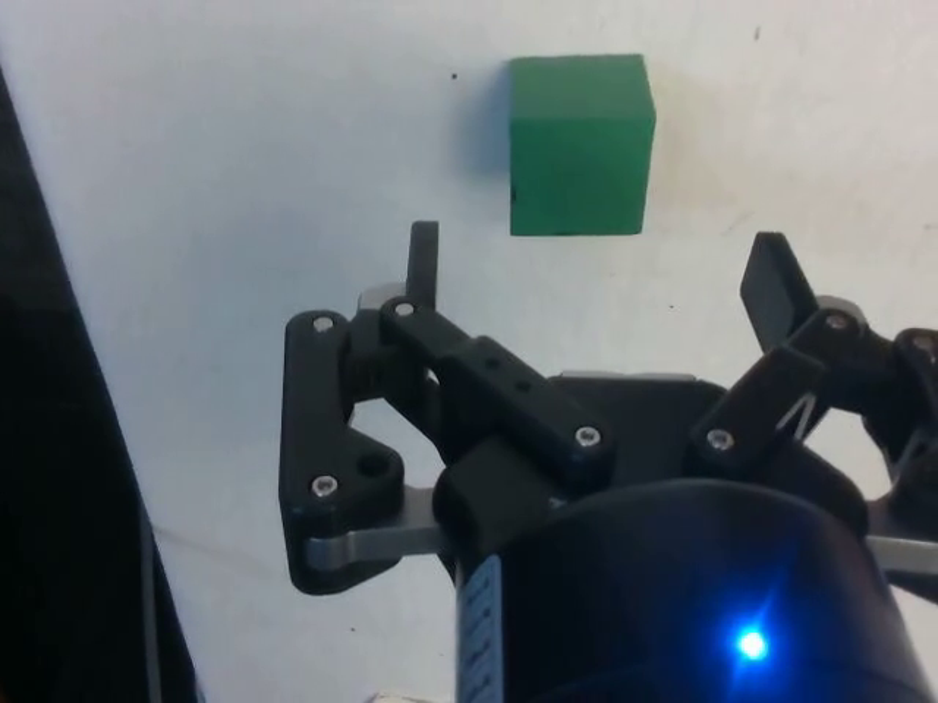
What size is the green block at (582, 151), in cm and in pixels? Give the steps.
True size ~ 6.7 cm
Endpoints: (580, 56), (584, 233)
Size in pixels = sqrt((584 - 580)**2 + (233 - 56)**2) = 177 px
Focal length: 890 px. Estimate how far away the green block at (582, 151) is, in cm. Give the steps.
Depth = focal length * true size / size in pixels = 890 * 6.7 / 177 = 33.7 cm
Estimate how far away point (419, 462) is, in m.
0.499
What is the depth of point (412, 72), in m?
0.347
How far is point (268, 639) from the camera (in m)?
0.628
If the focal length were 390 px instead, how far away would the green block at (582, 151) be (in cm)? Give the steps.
Depth = focal length * true size / size in pixels = 390 * 6.7 / 177 = 14.8 cm
